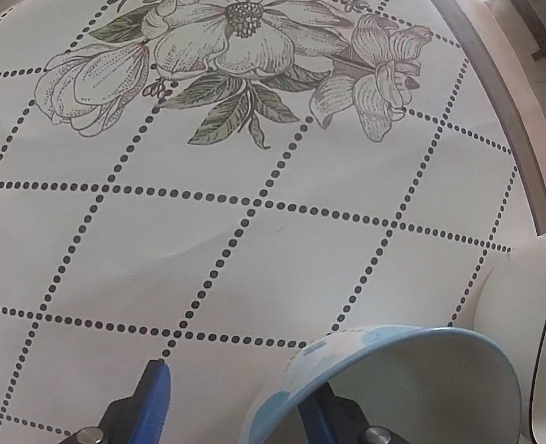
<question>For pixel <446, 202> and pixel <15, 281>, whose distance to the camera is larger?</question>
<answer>pixel <446, 202></answer>
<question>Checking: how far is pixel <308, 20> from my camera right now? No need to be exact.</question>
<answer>15 centimetres</answer>
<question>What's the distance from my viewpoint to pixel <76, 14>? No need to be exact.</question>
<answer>13 centimetres</answer>
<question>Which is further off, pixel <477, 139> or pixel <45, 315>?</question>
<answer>pixel <477, 139></answer>
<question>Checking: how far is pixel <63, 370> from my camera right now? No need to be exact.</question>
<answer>12 centimetres</answer>
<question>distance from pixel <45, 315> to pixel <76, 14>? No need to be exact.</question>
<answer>15 centimetres</answer>
